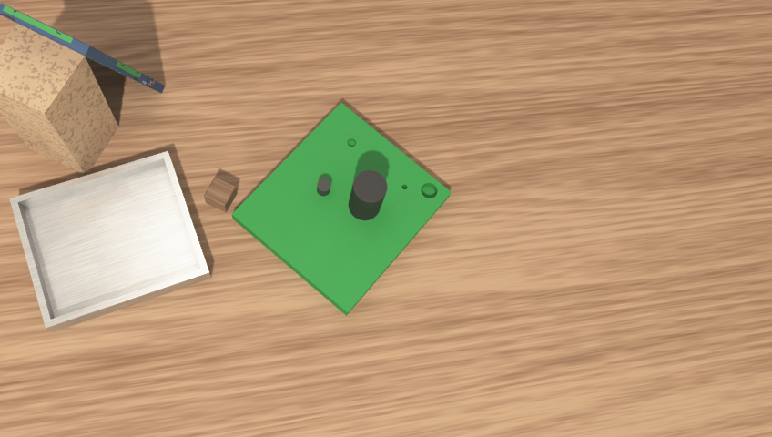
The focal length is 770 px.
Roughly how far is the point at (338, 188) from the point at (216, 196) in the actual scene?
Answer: around 10.6 cm
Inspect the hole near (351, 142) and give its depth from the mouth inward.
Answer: around 0.4 cm
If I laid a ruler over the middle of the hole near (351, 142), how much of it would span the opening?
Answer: around 0.8 cm
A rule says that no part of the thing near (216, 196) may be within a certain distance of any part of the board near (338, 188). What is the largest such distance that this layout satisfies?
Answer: around 0.8 cm
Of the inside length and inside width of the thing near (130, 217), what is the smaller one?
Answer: around 10.5 cm
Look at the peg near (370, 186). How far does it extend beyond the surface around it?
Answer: around 4.9 cm
